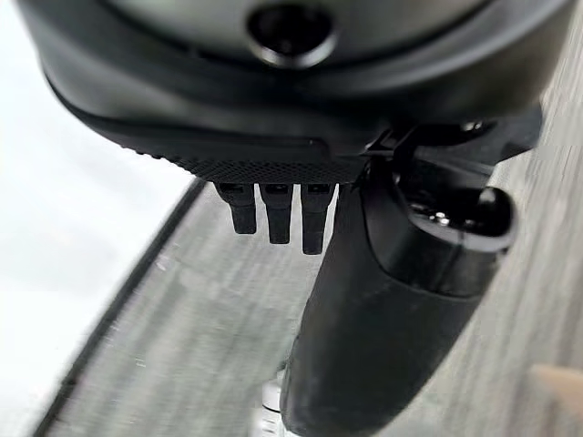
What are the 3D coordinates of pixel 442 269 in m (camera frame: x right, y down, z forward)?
(0.029, 0.008, 0.057)

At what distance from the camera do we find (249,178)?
7.9 cm

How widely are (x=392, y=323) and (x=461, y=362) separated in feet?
1.835

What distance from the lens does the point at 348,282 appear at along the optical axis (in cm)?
6.8

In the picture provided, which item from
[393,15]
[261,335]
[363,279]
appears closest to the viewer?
[393,15]

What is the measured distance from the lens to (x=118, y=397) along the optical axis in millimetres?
438

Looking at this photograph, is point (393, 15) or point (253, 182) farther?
point (253, 182)

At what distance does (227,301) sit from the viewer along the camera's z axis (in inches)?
19.07

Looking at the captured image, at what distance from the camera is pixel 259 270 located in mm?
501

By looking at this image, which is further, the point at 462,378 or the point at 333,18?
the point at 462,378

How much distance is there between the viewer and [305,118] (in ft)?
0.174

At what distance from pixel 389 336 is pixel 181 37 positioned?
74 mm

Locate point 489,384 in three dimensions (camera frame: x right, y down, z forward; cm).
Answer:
(33.9, 28.4, 50.1)

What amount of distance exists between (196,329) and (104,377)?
15.6 cm

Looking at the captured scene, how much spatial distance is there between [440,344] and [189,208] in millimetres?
509

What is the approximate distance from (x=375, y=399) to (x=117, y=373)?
1.705 ft

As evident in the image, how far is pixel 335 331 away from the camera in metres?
0.075

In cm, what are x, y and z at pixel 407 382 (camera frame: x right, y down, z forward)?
(2.9, 4.3, 7.7)

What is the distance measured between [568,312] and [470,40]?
2.433ft

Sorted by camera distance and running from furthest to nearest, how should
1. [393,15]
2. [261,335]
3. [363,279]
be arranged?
[261,335] → [363,279] → [393,15]

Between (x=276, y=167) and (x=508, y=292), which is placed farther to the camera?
(x=508, y=292)

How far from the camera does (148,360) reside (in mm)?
454

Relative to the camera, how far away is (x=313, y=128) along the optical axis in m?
0.055
